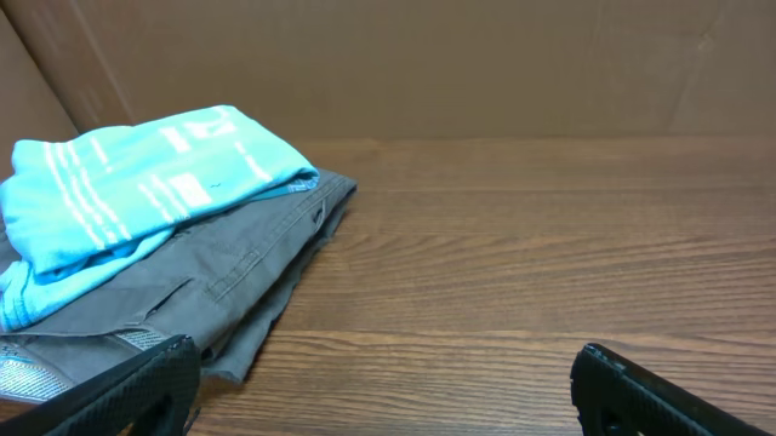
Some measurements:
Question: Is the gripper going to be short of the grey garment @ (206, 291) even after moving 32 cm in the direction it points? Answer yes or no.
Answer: No

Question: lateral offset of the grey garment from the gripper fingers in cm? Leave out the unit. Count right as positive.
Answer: -11.2

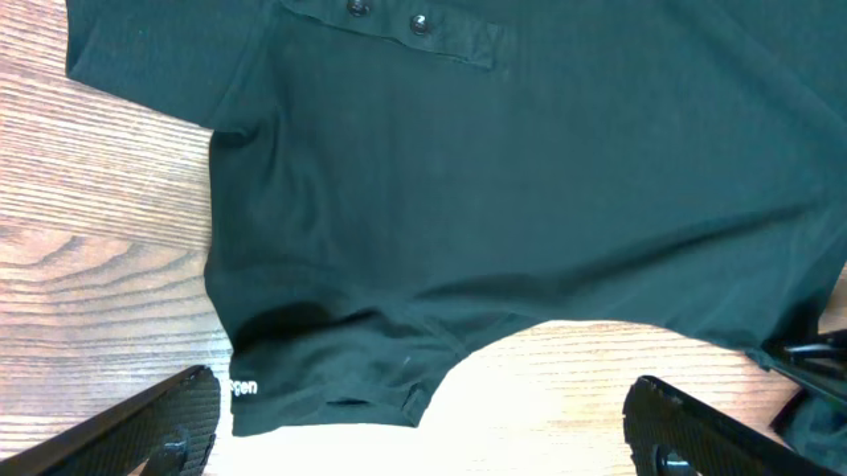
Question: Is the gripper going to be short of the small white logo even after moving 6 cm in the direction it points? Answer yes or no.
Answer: Yes

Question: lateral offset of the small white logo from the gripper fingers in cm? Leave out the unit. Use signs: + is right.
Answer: -11.7

